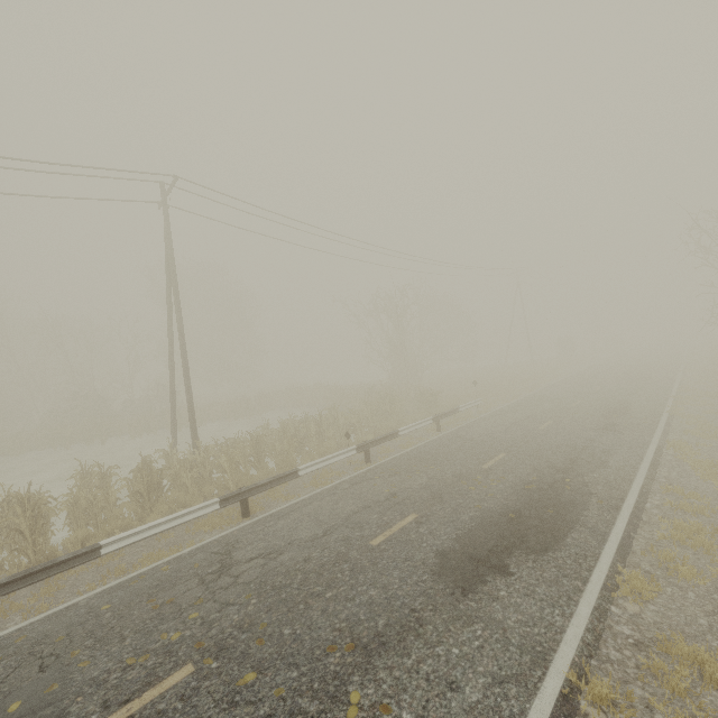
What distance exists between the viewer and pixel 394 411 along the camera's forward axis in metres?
18.6

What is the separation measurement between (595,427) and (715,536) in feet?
25.0

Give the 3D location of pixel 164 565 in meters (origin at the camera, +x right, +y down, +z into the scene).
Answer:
(-4.12, 4.39, 7.61)

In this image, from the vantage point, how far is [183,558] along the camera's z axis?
7.83 meters

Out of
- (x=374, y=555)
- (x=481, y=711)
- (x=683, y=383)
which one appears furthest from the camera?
(x=683, y=383)

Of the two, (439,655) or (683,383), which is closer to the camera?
(439,655)

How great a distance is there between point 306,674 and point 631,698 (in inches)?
146

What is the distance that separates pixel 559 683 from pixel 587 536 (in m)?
3.49

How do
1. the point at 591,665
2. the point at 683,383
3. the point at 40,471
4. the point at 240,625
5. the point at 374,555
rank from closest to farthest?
the point at 591,665, the point at 240,625, the point at 374,555, the point at 40,471, the point at 683,383

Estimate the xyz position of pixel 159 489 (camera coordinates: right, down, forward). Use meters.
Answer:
(-6.11, 4.01, 11.02)

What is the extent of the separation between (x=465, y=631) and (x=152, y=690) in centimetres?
411

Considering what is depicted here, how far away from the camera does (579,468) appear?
1020cm

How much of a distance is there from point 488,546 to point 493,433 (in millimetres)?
8482

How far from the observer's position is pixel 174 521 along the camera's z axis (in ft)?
27.6

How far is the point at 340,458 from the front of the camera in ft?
39.9

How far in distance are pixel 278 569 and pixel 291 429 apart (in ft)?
32.2

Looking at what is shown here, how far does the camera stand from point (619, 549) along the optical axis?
653cm

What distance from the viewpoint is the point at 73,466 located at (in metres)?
20.4

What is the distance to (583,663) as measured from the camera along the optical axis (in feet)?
14.4

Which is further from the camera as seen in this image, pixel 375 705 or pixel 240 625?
pixel 240 625

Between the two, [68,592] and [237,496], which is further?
[237,496]

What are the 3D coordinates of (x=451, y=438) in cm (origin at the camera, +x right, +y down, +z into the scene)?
(387, 330, 1500)

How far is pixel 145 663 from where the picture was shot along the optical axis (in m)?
4.95
